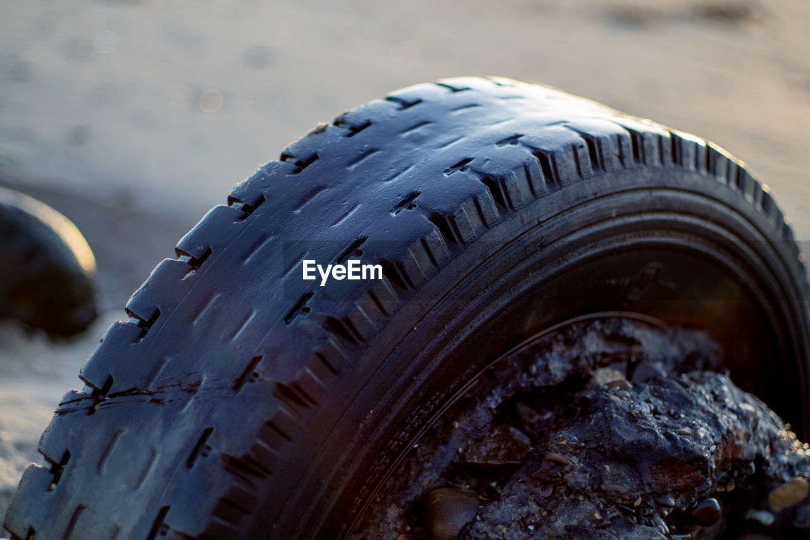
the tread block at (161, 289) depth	29.5 inches
